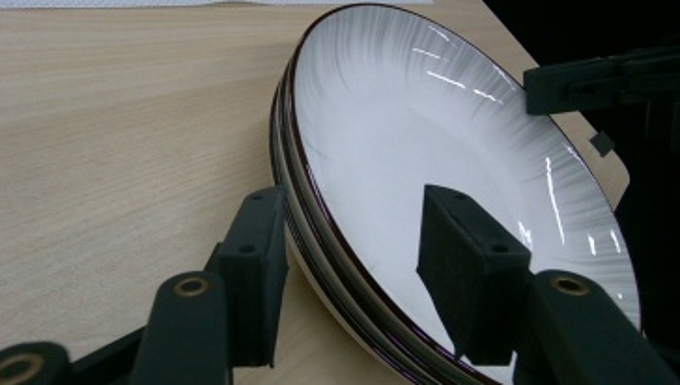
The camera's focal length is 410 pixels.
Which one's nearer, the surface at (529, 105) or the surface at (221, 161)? the surface at (221, 161)
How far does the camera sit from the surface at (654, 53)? approximately 22.6 centimeters
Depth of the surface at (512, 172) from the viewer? approximately 24.7 centimeters
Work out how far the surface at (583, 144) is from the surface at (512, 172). approximately 19.2 centimeters
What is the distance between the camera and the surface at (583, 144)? approximately 38.9 centimeters
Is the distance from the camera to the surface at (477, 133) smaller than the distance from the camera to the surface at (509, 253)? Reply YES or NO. NO
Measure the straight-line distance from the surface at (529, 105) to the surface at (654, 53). approximately 6.8 centimeters
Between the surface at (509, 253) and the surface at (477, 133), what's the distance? approximately 19.1 centimeters
